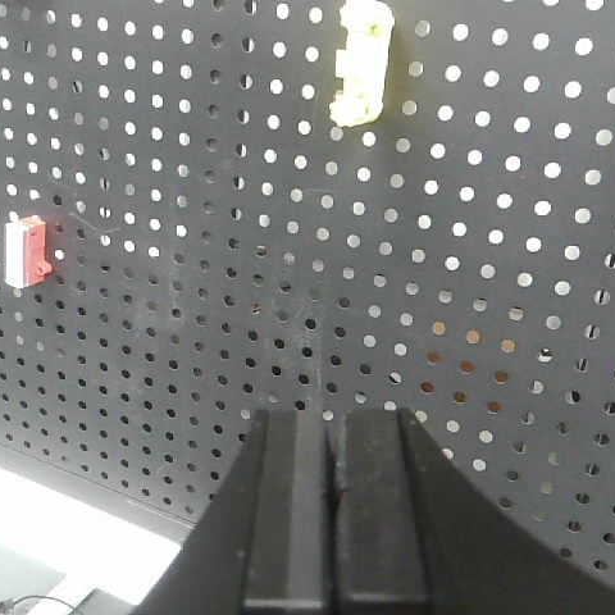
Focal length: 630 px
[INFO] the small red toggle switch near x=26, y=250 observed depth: 14.2 inches
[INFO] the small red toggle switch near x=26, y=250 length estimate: 1.6 inches
